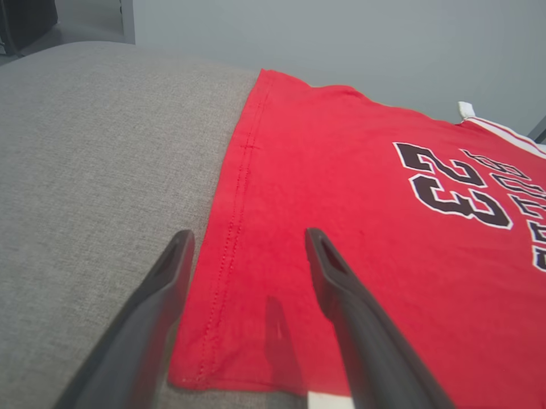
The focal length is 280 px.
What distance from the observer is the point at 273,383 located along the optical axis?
0.116 m

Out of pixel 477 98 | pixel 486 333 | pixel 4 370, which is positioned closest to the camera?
pixel 4 370

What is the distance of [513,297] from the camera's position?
170mm

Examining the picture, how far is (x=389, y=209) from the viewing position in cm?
19.7

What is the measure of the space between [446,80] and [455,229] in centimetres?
53.0

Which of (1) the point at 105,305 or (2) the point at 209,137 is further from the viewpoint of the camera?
(2) the point at 209,137

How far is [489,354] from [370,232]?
0.273 ft

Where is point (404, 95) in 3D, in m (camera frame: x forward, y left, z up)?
(0.614, -0.285, 0.238)

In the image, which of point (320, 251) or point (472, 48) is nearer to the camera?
point (320, 251)

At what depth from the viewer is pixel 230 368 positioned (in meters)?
0.115

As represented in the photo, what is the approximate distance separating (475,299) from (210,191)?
0.167 m

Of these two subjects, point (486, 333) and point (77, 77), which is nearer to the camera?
point (486, 333)

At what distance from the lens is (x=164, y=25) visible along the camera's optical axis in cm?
55.4

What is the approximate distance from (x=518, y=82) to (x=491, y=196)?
527 mm

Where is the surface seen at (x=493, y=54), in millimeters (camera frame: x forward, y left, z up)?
(543, -429, 292)

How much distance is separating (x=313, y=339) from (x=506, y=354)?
103 millimetres

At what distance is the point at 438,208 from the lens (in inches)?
8.26

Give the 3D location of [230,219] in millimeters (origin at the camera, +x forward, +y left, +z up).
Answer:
(157, 24, -9)

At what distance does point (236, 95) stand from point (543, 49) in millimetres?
639

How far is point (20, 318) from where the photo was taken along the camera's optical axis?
11.0 cm

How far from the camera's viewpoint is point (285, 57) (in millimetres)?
580

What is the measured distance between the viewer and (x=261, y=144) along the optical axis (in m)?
0.215

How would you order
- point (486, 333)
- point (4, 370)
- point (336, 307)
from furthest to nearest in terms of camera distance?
point (486, 333) → point (4, 370) → point (336, 307)
